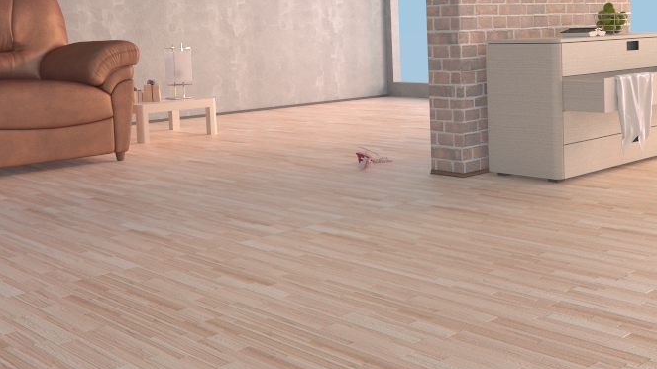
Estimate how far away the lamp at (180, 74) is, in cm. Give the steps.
Endpoints: (180, 46), (183, 99)
Physical size: about 35.5 cm
Size in the image = sqrt((183 - 180)^2 + (99 - 46)^2) = 53 px
Focal length: about 880 px
Depth = focal length * physical size / size in the image = 880 * 35.5 / 53 = 589.4 cm
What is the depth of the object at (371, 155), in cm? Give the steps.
Endpoints: (358, 148), (390, 161)
Physical size: about 17.6 cm
Size in the image = sqrt((390 - 358)^2 + (161 - 148)^2) = 35 px
Depth = focal length * physical size / size in the image = 880 * 17.6 / 35 = 442.5 cm
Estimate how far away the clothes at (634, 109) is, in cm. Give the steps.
Endpoints: (635, 73), (642, 150)
Physical size: about 32.8 cm
Size in the image = sqrt((642 - 635)^2 + (150 - 73)^2) = 77 px
Depth = focal length * physical size / size in the image = 880 * 32.8 / 77 = 374.9 cm
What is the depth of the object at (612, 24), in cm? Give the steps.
Endpoints: (595, 22), (628, 22)
Physical size: about 16.8 cm
Size in the image = 628 - 595 = 33 px
Depth = focal length * physical size / size in the image = 880 * 16.8 / 33 = 448.0 cm
